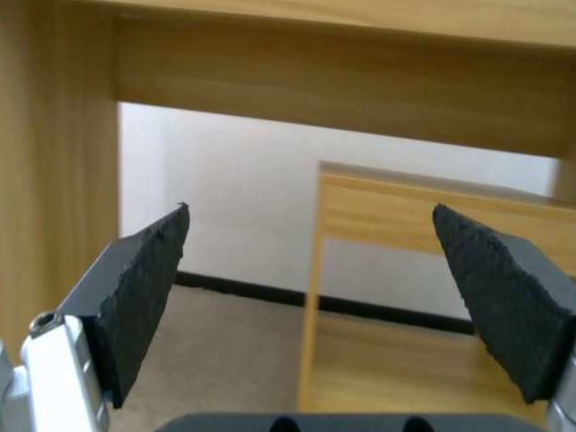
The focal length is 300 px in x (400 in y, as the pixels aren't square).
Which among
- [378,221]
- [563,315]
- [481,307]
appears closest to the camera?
[563,315]

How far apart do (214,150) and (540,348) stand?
1.310 meters

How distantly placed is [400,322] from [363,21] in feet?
3.356

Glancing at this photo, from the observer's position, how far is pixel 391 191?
0.404 metres

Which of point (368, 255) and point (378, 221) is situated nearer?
point (378, 221)

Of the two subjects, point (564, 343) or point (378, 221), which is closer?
point (564, 343)

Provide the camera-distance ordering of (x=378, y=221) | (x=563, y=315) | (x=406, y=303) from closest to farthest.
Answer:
(x=563, y=315)
(x=378, y=221)
(x=406, y=303)

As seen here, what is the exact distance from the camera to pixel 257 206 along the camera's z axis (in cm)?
130.2

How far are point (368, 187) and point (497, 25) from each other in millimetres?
238

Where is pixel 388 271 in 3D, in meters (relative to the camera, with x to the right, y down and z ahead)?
(0.408, 0.170, 1.213)

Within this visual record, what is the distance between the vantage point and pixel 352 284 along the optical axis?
1.257 m

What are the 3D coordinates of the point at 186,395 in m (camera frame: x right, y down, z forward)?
(-0.263, 0.350, 0.775)

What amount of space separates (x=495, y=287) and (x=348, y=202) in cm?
33.1

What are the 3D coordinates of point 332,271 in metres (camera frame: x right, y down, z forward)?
(0.188, 0.176, 1.270)

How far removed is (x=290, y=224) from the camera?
1.282 meters

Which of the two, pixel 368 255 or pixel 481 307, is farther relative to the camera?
pixel 368 255

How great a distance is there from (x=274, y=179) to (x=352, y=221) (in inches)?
34.08

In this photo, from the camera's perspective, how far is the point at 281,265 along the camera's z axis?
132.3cm

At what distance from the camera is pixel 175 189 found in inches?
54.34

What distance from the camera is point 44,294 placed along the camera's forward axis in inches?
27.36

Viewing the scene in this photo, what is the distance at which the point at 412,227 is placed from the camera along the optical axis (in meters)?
0.409

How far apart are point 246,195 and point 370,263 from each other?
0.565 metres

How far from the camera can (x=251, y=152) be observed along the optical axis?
1.268 m
